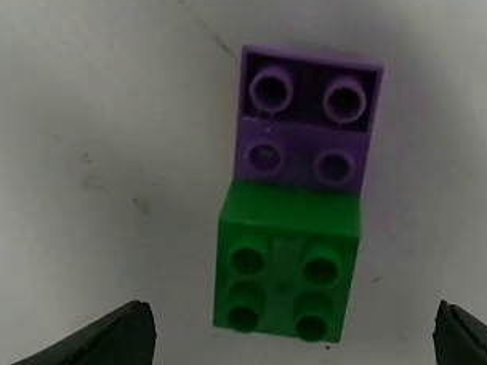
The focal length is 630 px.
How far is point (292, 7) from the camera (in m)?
0.148
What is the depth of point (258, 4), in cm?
14.8
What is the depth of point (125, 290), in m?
0.196
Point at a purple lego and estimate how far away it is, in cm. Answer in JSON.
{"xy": [306, 116], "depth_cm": 14.3}
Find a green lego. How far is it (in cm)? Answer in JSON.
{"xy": [289, 240], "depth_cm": 13.9}
